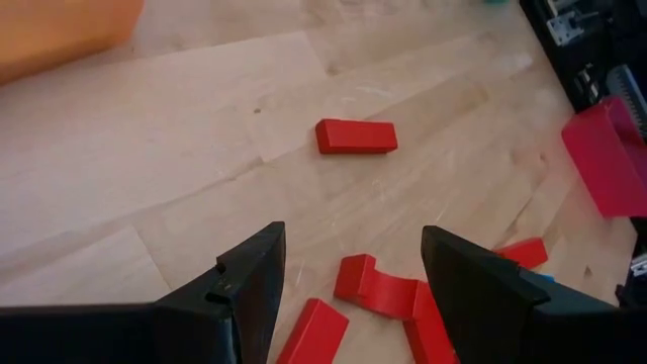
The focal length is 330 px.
the long red block near <527, 252> distance from lens (cm): 36.6
Image-frame vertical shift to point the fingers at the long red block near <527, 252>: down
sideways move to the long red block near <527, 252> (cm; use signs: + is left): -21.6
